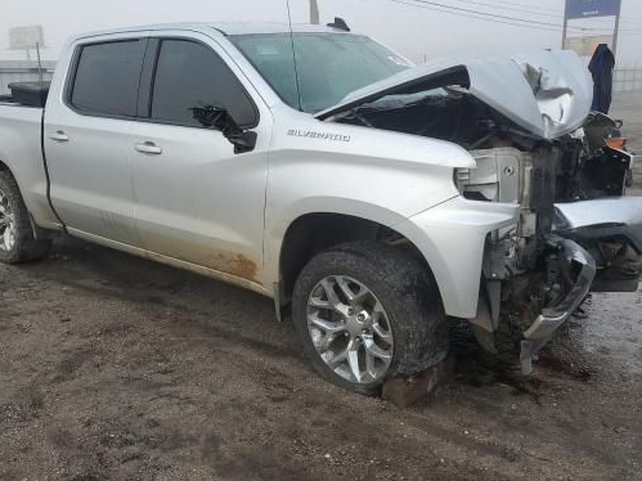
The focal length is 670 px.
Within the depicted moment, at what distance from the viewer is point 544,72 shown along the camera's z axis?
144 inches

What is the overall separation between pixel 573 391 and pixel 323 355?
138cm

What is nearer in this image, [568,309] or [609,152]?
[568,309]

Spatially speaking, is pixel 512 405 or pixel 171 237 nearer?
pixel 512 405

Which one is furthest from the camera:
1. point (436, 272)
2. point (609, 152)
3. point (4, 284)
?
point (4, 284)

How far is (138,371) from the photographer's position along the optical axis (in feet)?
13.0

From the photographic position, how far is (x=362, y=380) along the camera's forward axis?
3.59 meters

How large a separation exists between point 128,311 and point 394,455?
2.60m

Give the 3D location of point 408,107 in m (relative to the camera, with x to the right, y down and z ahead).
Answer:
(0.51, -0.78, 3.94)

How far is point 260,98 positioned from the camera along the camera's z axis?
377cm

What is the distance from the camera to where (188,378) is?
12.7 ft

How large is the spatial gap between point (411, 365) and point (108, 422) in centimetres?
157

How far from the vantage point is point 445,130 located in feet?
12.5

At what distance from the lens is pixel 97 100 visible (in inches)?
189

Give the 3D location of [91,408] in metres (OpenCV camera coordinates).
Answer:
(-1.23, 0.90, 3.53)

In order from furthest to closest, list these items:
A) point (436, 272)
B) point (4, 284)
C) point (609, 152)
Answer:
point (4, 284) > point (609, 152) > point (436, 272)

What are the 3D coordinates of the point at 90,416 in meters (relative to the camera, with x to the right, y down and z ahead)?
(-1.21, 0.92, 3.44)

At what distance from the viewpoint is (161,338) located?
4435 mm

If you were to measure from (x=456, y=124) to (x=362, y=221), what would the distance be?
2.48 ft

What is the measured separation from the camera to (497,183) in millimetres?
3229

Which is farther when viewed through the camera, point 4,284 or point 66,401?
point 4,284

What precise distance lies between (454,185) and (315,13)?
27688 mm

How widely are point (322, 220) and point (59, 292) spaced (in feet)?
8.97
